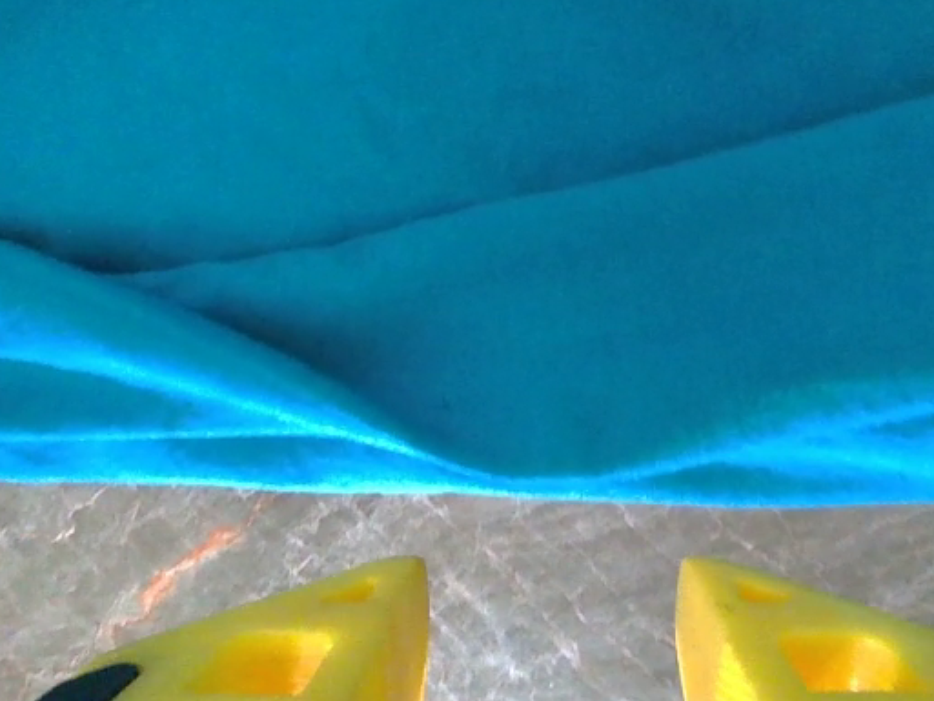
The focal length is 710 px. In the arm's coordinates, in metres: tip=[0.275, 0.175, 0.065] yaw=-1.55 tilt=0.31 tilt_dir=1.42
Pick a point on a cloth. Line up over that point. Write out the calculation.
Cloth: at (712, 197)
Spot straight below the gripper: (608, 465)
Gap right in the image ≈ 0.012 m
Gap up in the image ≈ 0.044 m
Image right, in the arm's axes = (cos(yaw), sin(yaw)) = (cos(-1.55), sin(-1.55)) = (0.021, -1.000)
Image up, in the arm's axes = (-sin(yaw), cos(yaw)) = (1.000, 0.021)
Move = gap right · image right + gap up · image up = 0.012 · (0.021, -1.000) + 0.044 · (1.000, 0.021) = (0.044, -0.011) m
Goal = tip + move = (0.275, 0.175) + (0.044, -0.011) = (0.319, 0.164) m
Length of the move = √(0.044² + (-0.011)²) = 0.045 m
Lined up before the move (within 0.02 m)? 0.045 ≥ 0.02, so no
